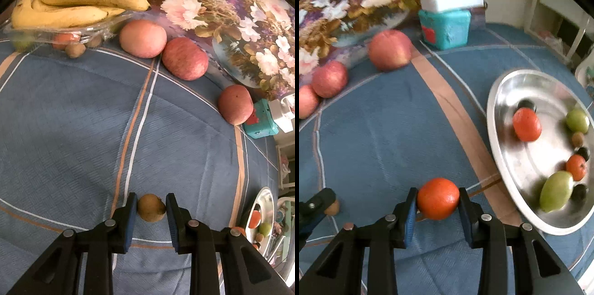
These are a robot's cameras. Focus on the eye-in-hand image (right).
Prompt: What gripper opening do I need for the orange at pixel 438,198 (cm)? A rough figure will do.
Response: 4

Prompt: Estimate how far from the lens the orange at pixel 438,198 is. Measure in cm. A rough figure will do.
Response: 10

